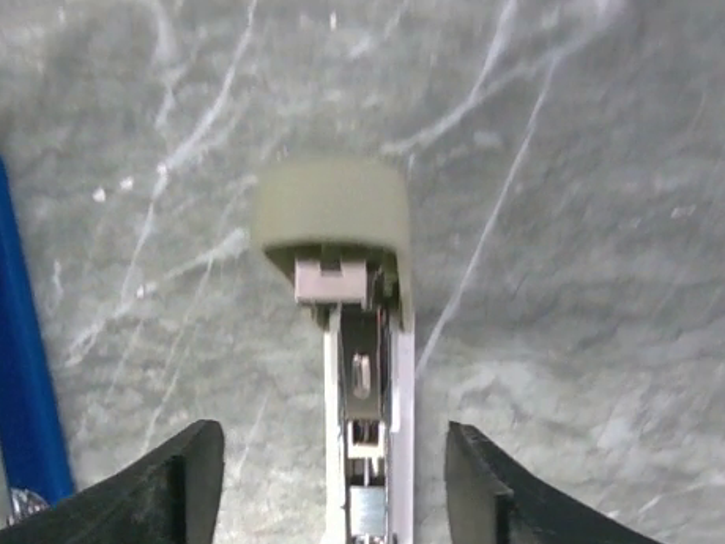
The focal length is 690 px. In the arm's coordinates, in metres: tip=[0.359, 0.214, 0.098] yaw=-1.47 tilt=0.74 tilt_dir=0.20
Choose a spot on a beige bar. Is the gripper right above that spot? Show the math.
Beige bar: at (333, 218)
Going straight down, the gripper lands at: (357, 396)
Gap right in the picture: about 0.004 m
Gap up in the picture: about 0.046 m
Picture right, in the arm's axes = (cos(yaw), sin(yaw)) = (cos(-1.47), sin(-1.47)) = (0.101, -0.995)
Picture up, in the arm's axes = (-sin(yaw), cos(yaw)) = (0.995, 0.101)
Move = gap right * picture right + gap up * picture up = 0.004 * (0.101, -0.995) + 0.046 * (0.995, 0.101) = (0.046, 0.001) m
New position = tip + move = (0.359, 0.214) + (0.046, 0.001) = (0.405, 0.215) m
Distance to move = sqrt(0.046^2 + 0.001^2) = 0.046 m
Lined up (within 0.02 m)? 0.046 >= 0.02, so no
